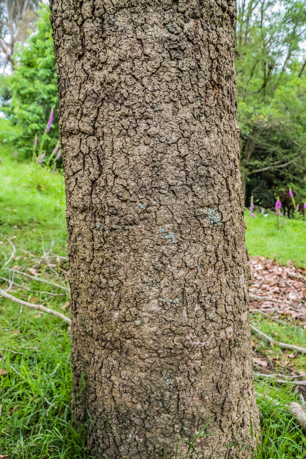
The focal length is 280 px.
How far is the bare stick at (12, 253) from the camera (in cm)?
311.9
